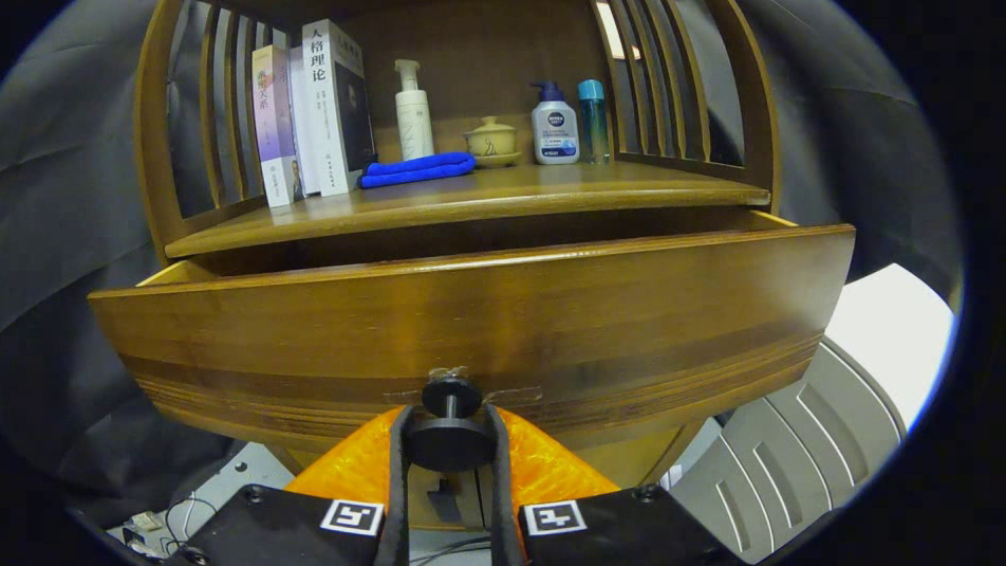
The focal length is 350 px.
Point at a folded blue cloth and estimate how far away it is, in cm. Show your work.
Location: (417, 169)
Endpoints: (360, 177), (475, 161)
Span in the image = √((475 - 360)² + (177 - 161)²) = 116 px
True span ≈ 13.3 cm
Distance from the camera = focal length · true span / span in the image = 350 · 13.3 / 116 = 40.1 cm
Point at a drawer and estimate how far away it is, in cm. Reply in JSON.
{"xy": [470, 325], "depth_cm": 13.6}
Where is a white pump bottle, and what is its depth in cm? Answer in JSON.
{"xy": [413, 110], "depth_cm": 39.9}
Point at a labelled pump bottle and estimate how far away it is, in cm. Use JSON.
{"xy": [555, 127], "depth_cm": 41.3}
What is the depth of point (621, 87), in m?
0.417
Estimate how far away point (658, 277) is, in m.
0.126
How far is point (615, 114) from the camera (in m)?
0.453
